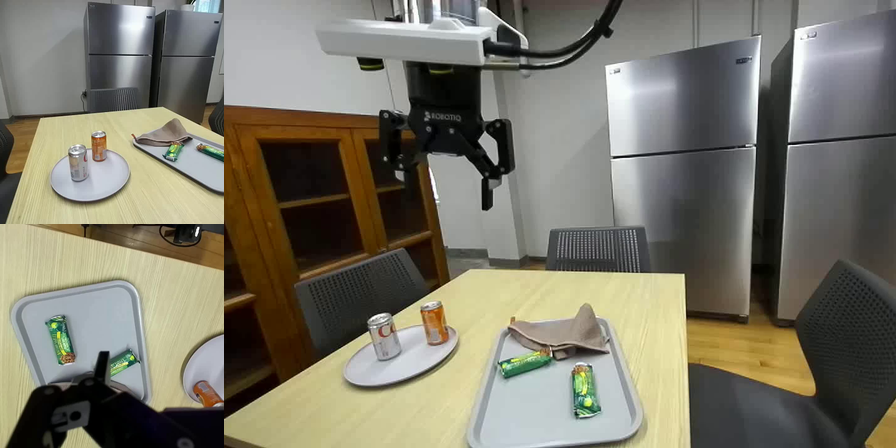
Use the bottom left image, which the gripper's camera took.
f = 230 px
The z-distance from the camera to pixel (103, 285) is 53.2 cm.
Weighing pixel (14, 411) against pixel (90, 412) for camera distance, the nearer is pixel (90, 412).
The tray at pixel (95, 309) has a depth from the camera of 56.4 cm.
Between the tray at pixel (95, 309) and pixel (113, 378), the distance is 21.6 cm.
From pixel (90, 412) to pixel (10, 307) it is 49.5 cm.
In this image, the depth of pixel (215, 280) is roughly 57.6 cm.
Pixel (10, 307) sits 53.9 cm from the camera.
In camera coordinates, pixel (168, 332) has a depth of 62.2 cm.
